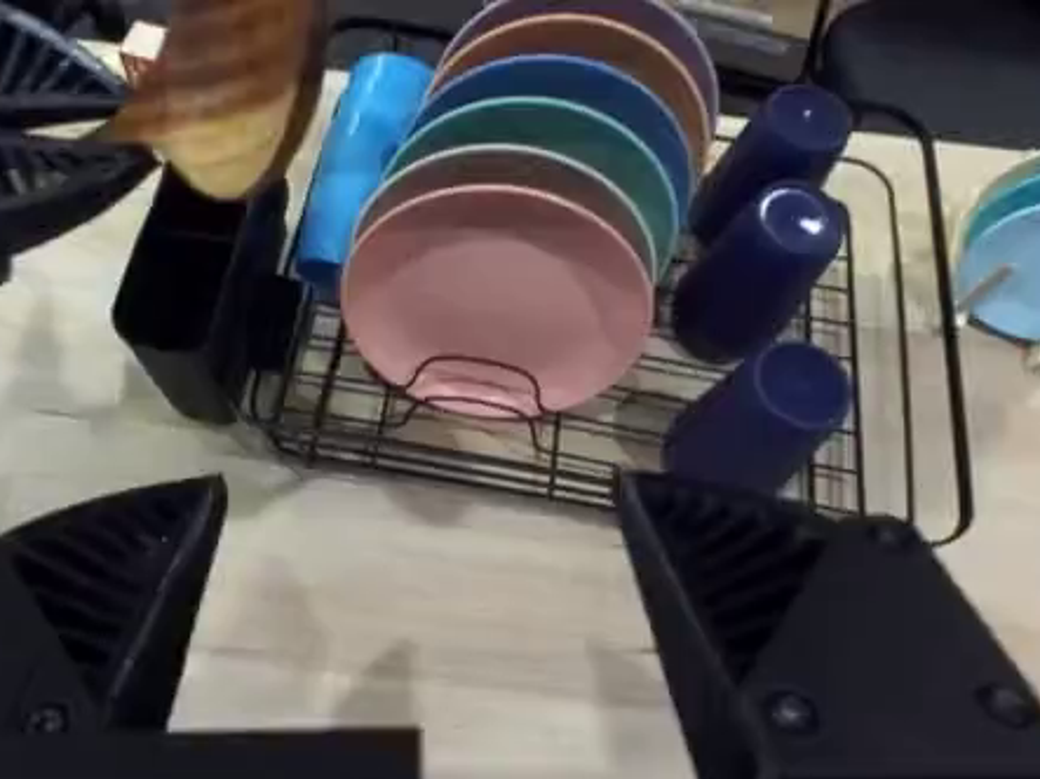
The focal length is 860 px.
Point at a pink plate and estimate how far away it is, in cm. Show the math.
Position in the image: (498, 285)
Edge pixels: (341, 301), (651, 301)
Apparent size = 651 − 341 = 310 px
Real size ≈ 17.4 cm
Distance from the camera = focal length × real size / apparent size = 860 × 17.4 / 310 = 48.3 cm
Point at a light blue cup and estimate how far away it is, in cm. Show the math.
Position in the image: (388, 78)
Edge pixels: (300, 275), (402, 55)
Apparent size = √((402 − 300)² + (275 − 55)²) = 242 px
Real size ≈ 16.2 cm
Distance from the camera = focal length × real size / apparent size = 860 × 16.2 / 242 = 57.6 cm
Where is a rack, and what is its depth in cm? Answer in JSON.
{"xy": [336, 418], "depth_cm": 55.1}
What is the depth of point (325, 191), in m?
0.528
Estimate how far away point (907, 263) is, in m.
0.621
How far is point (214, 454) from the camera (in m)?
0.537
